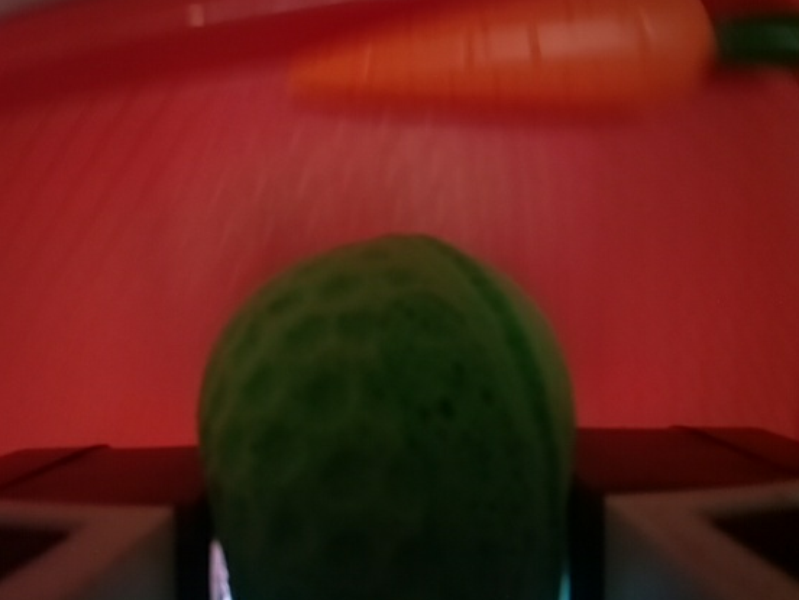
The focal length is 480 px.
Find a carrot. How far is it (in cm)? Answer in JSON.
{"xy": [633, 41], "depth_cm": 10.7}
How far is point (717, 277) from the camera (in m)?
0.135
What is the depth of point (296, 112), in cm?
12.3
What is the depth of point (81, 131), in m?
0.121
